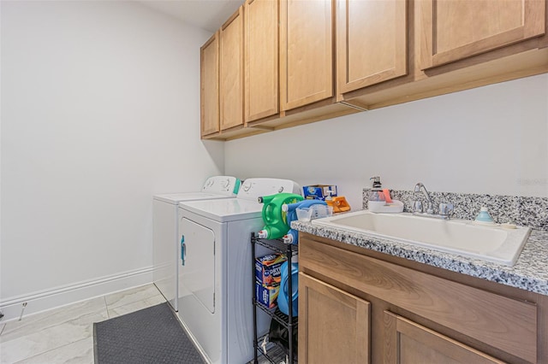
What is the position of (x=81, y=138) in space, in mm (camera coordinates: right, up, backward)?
(-1665, 375, -2109)

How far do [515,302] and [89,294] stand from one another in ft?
9.18

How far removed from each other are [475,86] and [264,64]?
1.27 meters

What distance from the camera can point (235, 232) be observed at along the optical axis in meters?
1.38

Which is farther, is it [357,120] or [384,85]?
[357,120]

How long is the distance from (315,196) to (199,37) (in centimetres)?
232

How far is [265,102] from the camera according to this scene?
1775mm

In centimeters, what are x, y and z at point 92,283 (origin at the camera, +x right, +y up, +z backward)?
(-162, -91, -217)

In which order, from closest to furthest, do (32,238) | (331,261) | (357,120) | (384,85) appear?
(331,261)
(384,85)
(357,120)
(32,238)

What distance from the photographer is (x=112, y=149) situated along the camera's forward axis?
2258mm

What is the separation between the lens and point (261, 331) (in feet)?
4.96

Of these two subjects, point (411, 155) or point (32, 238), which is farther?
point (32, 238)

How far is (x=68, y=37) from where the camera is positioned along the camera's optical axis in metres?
2.03

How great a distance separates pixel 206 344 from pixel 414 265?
1343 mm

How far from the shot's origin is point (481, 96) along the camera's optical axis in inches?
43.7

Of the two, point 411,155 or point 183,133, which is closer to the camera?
point 411,155

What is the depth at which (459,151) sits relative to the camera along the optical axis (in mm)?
1175

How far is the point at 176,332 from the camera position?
1715 mm

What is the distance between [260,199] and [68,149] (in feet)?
5.84

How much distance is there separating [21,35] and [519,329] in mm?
3155

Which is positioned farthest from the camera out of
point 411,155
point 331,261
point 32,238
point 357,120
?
point 32,238

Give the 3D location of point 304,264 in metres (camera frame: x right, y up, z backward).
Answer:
(0.14, -0.37, -1.08)

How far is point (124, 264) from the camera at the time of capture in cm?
234
